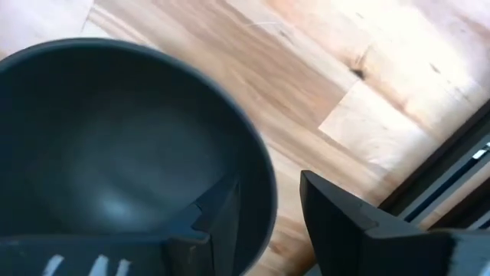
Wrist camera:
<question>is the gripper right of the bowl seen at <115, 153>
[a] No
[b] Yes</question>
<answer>[b] Yes</answer>
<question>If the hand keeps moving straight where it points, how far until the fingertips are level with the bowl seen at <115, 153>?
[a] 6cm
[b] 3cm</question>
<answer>[a] 6cm</answer>
